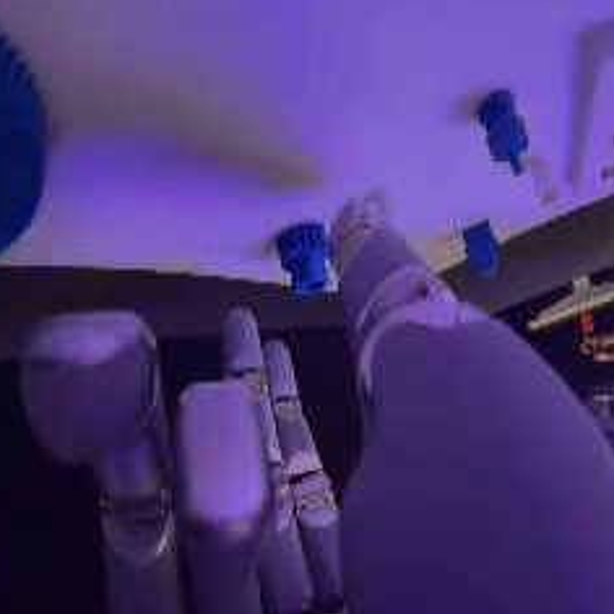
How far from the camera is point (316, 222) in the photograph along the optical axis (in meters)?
0.148

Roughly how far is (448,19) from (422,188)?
76 millimetres

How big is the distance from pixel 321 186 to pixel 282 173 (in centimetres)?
1.8

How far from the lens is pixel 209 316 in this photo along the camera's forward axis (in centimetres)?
23.4

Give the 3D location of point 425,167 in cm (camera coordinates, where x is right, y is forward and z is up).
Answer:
(4.4, 12.9, 4.5)

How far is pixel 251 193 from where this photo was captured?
0.118 m

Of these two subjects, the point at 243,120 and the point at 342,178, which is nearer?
the point at 243,120

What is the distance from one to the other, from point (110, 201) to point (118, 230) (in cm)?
1.5

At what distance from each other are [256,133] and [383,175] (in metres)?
0.054

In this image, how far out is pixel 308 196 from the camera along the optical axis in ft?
0.426

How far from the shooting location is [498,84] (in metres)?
0.091

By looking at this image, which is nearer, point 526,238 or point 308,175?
point 308,175

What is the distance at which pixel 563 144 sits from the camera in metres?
0.124

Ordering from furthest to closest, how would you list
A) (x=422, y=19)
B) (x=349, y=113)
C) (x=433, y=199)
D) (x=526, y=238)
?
(x=526, y=238) > (x=433, y=199) > (x=349, y=113) > (x=422, y=19)

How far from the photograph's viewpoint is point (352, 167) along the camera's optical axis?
0.121 meters

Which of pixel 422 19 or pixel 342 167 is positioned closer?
pixel 422 19

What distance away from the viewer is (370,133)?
0.348ft

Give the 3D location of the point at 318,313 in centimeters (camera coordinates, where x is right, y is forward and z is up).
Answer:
(1.0, 30.1, -0.4)

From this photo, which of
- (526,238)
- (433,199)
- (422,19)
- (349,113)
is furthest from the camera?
(526,238)

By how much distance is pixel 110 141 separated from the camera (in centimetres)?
7.9

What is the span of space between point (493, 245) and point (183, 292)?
0.577ft

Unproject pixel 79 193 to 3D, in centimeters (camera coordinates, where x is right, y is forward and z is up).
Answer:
(-6.3, 8.9, 2.8)

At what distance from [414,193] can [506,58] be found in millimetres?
68
